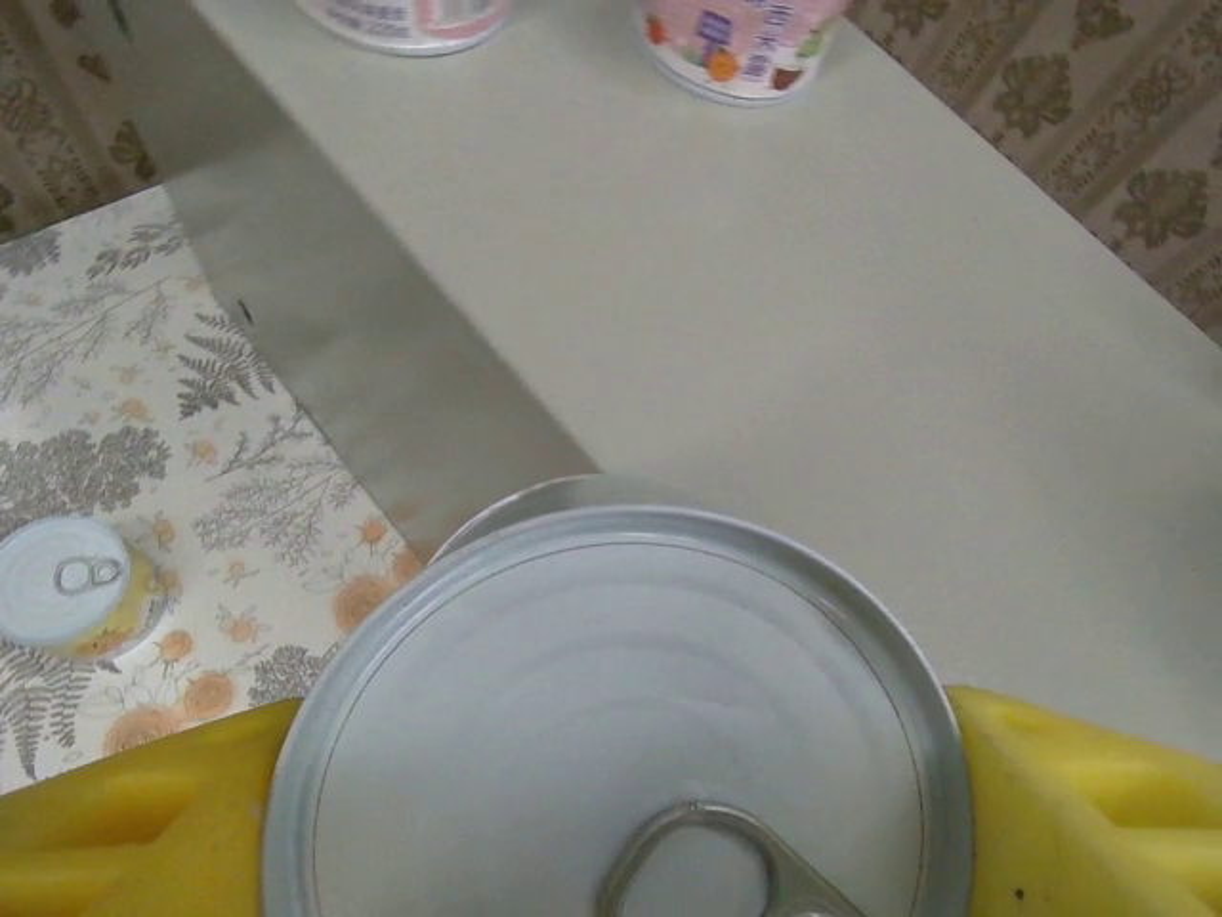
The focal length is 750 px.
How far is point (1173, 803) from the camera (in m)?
0.07
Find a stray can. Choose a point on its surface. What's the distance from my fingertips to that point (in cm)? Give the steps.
Where the fingertips would meet: at (631, 731), depth ~ 9.4 cm
Stray can: at (83, 597), depth ~ 41.5 cm
Forward = object depth - fingertip depth = 41.5 - 9.4 = 32.1 cm
Right of the fingertips ~ -30.4 cm
Down from the fingertips ~ 4.3 cm
Distance = sqrt(forward**2 + right**2 + down**2) = sqrt(32.1**2 + (-30.4)**2 + 4.3**2) = 44.4 cm
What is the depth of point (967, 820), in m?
0.09
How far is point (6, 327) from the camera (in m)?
0.53
